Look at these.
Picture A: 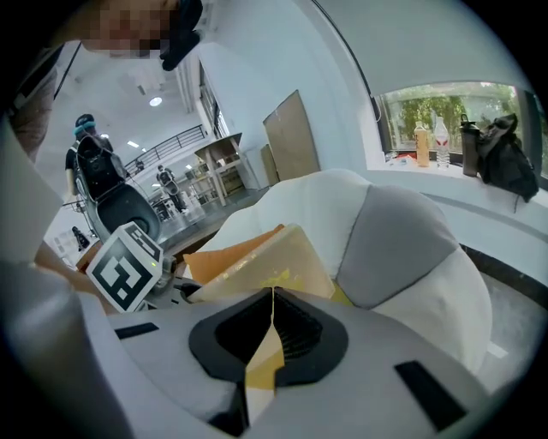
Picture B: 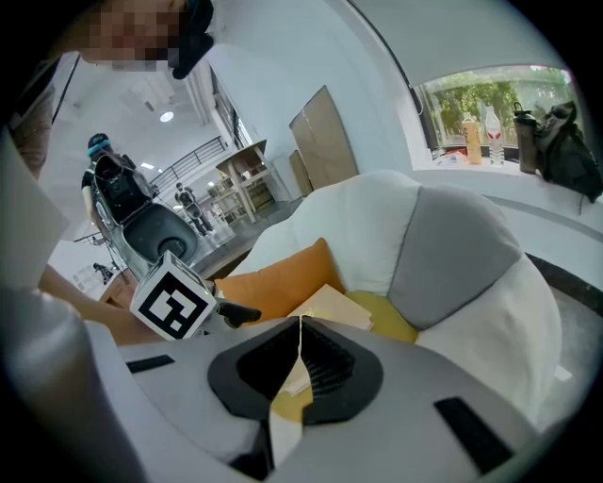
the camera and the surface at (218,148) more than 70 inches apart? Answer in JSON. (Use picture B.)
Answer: {"result": true}
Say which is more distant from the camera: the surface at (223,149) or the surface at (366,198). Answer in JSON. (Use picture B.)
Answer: {"result": "surface at (223,149)"}
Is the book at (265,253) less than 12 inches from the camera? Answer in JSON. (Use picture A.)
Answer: {"result": true}
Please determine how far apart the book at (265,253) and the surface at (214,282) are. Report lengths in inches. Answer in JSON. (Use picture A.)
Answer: {"result_in": 3.2}
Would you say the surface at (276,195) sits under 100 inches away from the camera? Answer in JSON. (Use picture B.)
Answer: {"result": true}
